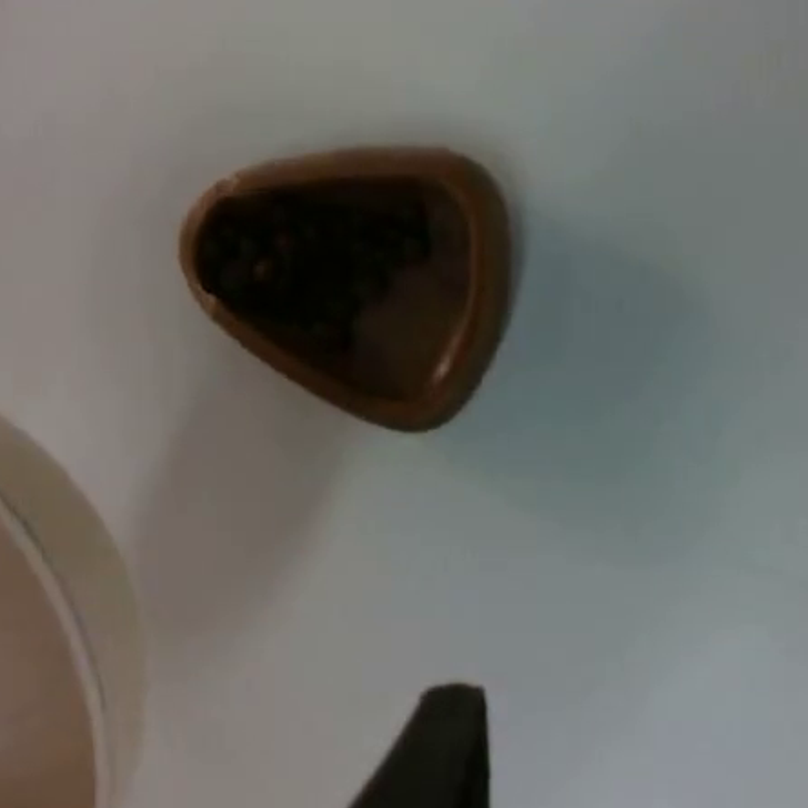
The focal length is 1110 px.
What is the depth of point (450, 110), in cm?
32.0
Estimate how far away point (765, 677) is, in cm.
31.2
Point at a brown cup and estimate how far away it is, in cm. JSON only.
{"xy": [417, 357], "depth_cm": 31.0}
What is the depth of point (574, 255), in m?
0.32
